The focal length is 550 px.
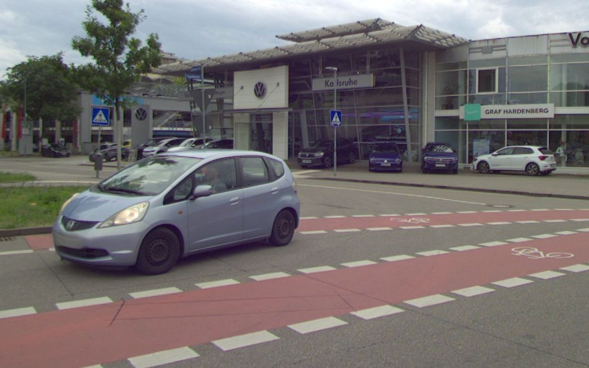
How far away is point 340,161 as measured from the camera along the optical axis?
32.7 meters

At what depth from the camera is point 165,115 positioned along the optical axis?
7516cm

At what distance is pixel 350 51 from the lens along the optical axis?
3372cm

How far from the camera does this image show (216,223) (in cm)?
748

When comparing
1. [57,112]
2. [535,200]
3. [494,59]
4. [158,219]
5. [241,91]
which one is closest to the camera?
[158,219]

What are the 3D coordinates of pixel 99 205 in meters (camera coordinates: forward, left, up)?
(6.88, 2.42, -0.25)

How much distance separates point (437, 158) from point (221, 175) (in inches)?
800

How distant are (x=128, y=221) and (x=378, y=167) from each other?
892 inches

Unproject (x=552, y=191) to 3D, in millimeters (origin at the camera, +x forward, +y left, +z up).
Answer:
(19086, -8978, -245)

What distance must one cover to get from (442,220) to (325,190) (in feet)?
26.2

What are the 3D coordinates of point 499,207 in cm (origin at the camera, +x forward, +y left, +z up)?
(1412, -525, -57)

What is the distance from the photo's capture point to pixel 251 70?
38.8 metres

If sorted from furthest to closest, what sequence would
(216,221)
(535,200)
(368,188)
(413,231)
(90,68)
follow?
(368,188)
(535,200)
(90,68)
(413,231)
(216,221)

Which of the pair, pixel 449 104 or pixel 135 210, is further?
pixel 449 104

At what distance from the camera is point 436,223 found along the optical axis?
37.3ft

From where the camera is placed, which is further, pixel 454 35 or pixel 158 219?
pixel 454 35

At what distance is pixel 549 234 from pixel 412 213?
346 cm

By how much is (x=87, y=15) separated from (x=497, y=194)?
13685 mm

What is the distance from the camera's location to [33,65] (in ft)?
195

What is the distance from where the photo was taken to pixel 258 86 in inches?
1501

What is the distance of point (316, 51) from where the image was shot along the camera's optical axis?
3412 cm

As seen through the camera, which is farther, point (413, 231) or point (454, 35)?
point (454, 35)

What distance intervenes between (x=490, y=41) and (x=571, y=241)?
2404 cm
